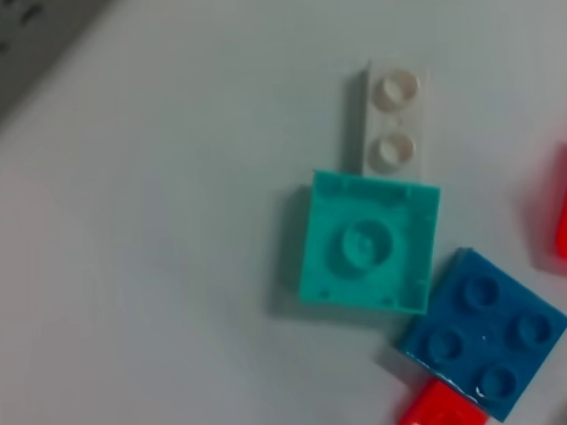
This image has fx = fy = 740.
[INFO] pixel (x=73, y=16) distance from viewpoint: 0.170 m
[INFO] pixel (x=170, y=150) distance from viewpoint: 0.192 m
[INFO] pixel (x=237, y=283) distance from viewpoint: 0.190 m
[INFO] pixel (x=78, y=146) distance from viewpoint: 0.191 m
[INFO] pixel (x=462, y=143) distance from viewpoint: 0.195 m
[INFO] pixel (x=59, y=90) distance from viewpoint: 0.192 m
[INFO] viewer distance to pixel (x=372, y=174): 0.186 m
